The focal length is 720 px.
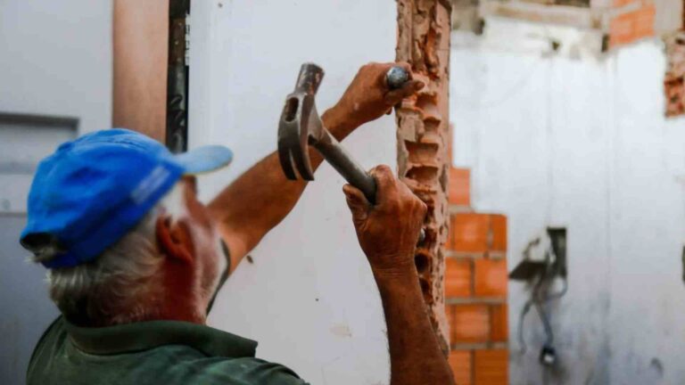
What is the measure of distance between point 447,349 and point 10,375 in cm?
100

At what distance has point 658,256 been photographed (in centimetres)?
471

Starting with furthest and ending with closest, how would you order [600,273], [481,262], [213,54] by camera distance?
[600,273] > [481,262] > [213,54]

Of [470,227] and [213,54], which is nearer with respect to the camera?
[213,54]

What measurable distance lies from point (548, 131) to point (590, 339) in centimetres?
148

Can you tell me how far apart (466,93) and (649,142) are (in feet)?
4.23

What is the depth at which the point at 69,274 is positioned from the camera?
42.3 inches

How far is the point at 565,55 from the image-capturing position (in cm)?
503

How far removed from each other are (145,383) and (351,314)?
0.68m

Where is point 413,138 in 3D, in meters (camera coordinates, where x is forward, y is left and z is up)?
(1.72, -0.17, 0.13)

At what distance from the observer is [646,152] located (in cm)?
486

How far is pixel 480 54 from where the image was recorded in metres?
4.78

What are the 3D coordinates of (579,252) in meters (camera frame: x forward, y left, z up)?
(5.03, -1.65, -0.42)

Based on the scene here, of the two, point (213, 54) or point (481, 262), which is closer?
point (213, 54)

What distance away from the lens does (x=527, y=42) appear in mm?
4922

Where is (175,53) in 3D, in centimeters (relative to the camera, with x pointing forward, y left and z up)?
(153, 35, 29)

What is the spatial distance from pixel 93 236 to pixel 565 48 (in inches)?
180

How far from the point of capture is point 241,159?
5.04ft

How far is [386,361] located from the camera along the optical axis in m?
1.65

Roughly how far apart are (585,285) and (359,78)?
3.97 m

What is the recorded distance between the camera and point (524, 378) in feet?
15.9

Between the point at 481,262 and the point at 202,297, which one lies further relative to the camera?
the point at 481,262

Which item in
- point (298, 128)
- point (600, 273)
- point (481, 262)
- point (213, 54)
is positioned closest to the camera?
point (298, 128)
